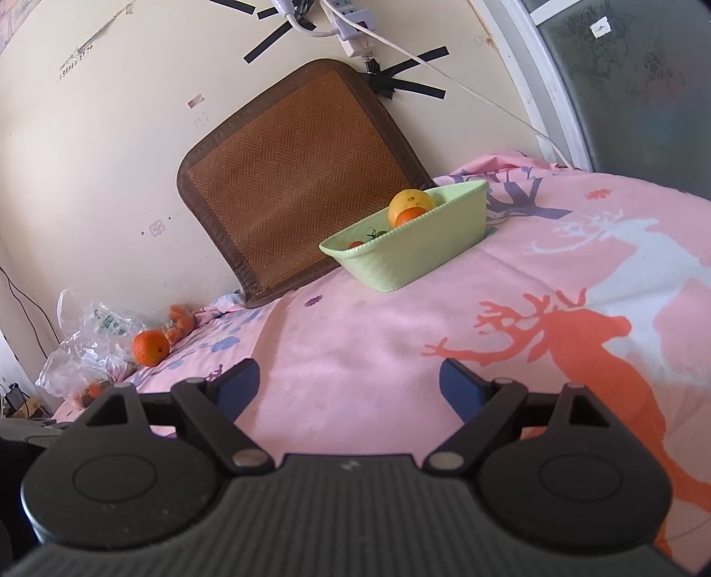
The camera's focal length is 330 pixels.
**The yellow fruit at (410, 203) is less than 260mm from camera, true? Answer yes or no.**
No.

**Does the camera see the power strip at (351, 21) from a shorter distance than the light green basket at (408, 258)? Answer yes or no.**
No.

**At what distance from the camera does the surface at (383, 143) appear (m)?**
0.519m.

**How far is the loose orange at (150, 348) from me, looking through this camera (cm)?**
47.2cm.

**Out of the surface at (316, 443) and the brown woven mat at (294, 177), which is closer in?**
The surface at (316, 443).

